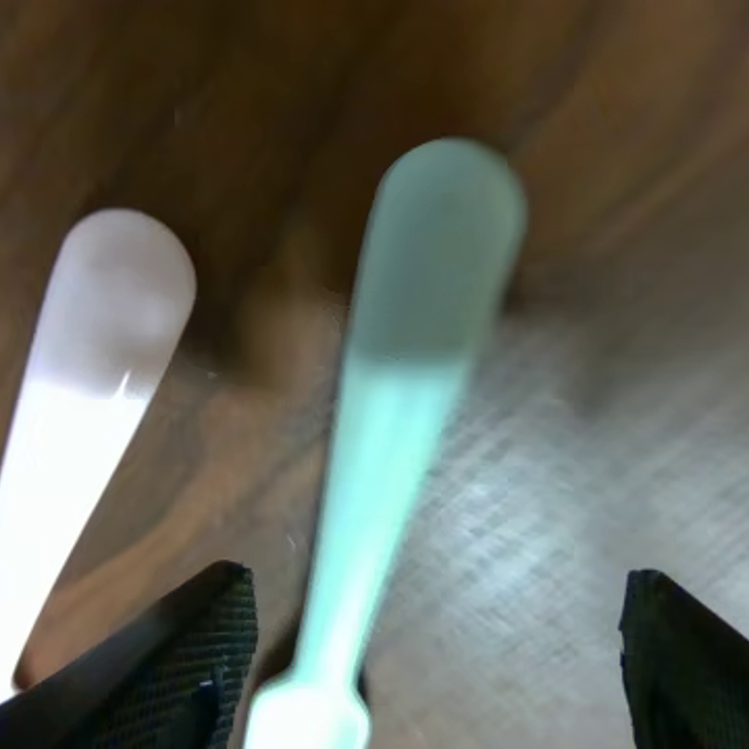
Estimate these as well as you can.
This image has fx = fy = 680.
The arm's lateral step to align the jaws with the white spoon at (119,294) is 5.4 centimetres left.
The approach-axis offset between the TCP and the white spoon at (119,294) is 3.7 centimetres.
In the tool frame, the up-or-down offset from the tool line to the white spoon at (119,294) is 3.6 centimetres up.
